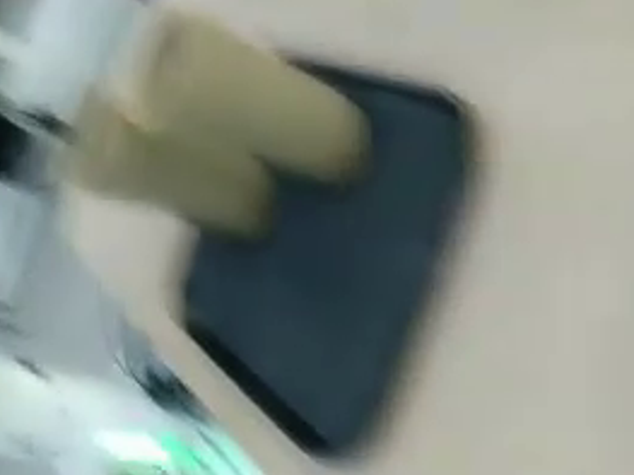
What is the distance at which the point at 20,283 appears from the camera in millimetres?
4456

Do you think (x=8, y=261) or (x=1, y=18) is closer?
(x=1, y=18)

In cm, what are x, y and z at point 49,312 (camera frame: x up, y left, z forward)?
(-33.8, 124.3, 393.4)

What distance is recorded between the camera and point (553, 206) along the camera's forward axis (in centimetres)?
49.0

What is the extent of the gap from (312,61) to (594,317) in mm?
371

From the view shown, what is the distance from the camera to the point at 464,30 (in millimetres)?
594

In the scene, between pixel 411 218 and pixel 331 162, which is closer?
pixel 411 218

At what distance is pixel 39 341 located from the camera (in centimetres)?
398.0

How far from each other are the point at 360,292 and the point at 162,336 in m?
0.30

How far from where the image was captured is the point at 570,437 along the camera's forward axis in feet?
1.43

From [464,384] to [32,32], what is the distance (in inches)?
165.80

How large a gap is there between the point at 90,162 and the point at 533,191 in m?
0.36

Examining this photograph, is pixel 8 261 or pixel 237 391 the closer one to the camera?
pixel 237 391

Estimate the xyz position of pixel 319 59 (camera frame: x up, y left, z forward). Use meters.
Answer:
(0.147, -0.001, 0.716)

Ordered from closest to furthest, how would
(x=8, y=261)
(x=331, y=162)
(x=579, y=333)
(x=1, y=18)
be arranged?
(x=579, y=333)
(x=331, y=162)
(x=1, y=18)
(x=8, y=261)

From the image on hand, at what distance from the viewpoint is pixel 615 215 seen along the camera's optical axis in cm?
45.0

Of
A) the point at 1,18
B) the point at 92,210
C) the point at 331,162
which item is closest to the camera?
the point at 331,162

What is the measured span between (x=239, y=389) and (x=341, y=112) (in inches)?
9.40

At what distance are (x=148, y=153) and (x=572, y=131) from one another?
1.094 ft

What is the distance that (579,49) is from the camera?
1.642 feet

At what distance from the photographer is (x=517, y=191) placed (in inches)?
20.32

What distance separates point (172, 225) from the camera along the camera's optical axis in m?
0.90

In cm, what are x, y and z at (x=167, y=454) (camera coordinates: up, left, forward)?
(-26.5, 18.7, 105.0)
